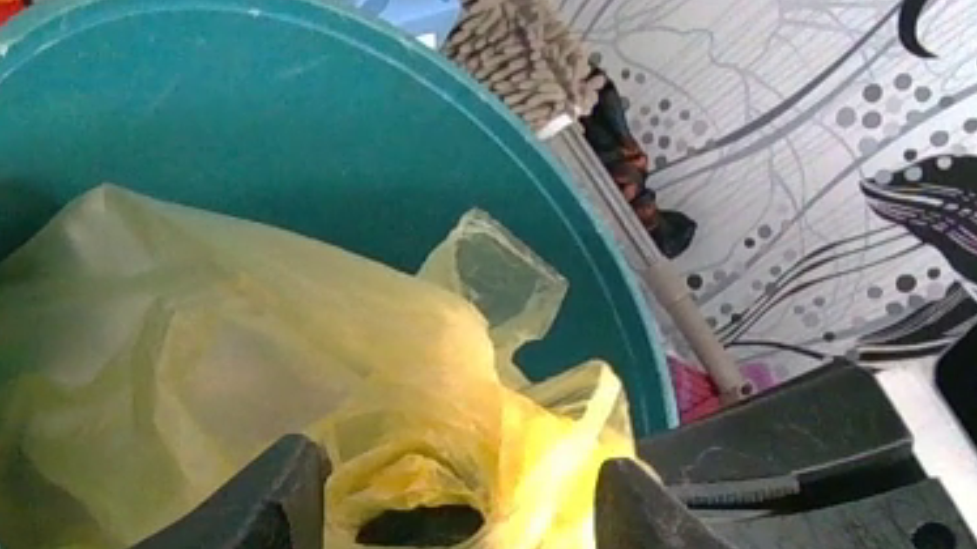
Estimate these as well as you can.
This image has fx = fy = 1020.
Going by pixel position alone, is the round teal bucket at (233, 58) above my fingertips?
yes
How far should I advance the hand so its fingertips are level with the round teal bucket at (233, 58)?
roughly 8.0 inches
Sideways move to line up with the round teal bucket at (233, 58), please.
left by 3.1 inches
